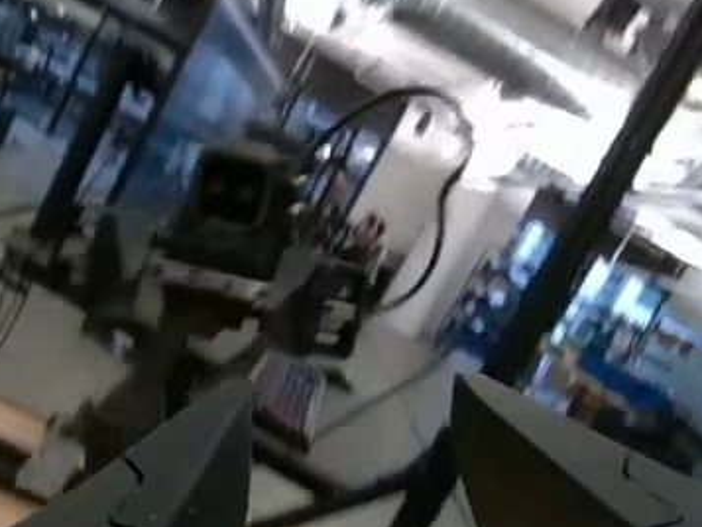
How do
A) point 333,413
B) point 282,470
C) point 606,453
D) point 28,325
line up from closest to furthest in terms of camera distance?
point 606,453, point 282,470, point 333,413, point 28,325

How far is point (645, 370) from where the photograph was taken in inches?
193.38

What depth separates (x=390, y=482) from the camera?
74.8 cm

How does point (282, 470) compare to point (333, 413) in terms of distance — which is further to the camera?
point (333, 413)

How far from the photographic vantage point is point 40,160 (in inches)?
181.63

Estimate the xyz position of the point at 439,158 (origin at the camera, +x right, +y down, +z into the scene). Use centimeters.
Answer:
(66.9, -81.1, 506.0)

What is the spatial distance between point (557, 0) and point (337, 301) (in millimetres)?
4192

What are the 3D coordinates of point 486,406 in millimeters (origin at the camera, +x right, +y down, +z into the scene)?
(19, 21, 93)

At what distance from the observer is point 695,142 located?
4.291 m

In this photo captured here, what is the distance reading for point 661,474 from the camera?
7.1cm

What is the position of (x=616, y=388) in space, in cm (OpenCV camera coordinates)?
(198.2, 94.5, 497.0)

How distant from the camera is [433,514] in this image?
2.476 feet

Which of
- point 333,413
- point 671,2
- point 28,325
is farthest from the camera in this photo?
point 671,2

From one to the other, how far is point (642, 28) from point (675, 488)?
4281 millimetres

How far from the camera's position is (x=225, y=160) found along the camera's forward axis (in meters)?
0.372

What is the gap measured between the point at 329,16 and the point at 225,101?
3646 millimetres

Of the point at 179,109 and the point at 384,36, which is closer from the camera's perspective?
the point at 179,109

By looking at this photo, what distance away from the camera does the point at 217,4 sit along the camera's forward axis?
1.003 m

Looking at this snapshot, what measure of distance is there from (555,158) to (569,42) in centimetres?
107.5

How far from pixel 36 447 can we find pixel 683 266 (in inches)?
202.10

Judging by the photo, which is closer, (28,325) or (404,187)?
(28,325)

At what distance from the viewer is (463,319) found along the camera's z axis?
5266mm

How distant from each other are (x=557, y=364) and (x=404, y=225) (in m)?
1.674
